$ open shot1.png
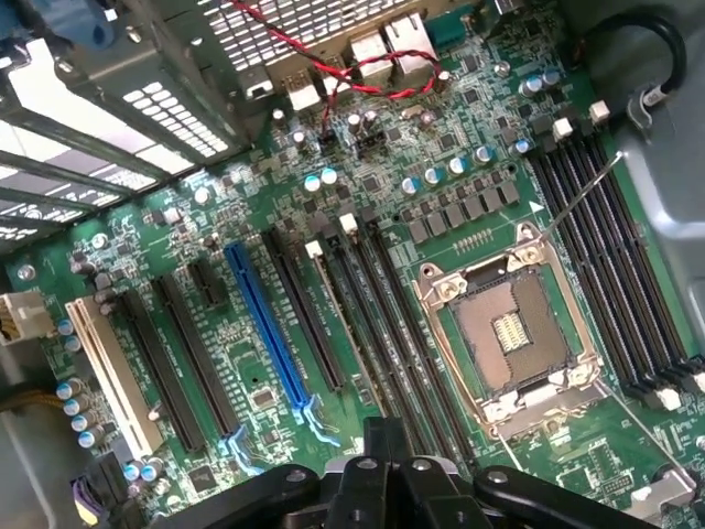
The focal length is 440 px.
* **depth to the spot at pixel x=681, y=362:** 230 millimeters
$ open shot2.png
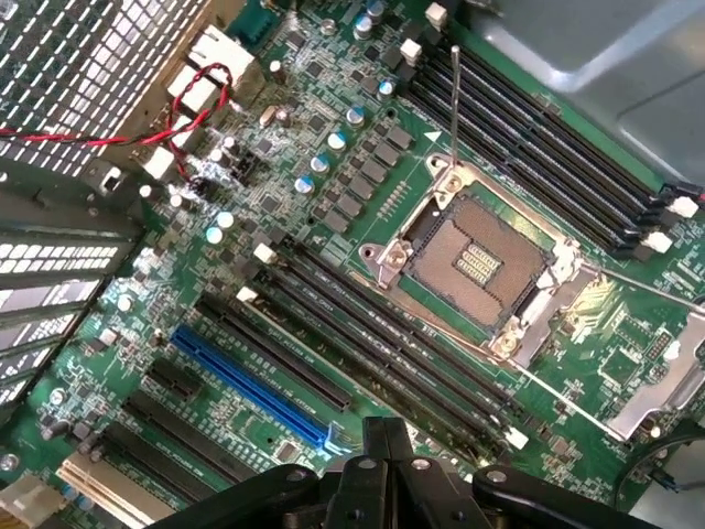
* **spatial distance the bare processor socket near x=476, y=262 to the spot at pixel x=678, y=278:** 106 millimeters
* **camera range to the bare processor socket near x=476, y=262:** 219 millimeters
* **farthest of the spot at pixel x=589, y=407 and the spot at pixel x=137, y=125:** the spot at pixel x=589, y=407
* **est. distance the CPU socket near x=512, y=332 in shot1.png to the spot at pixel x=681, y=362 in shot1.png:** 92 millimeters
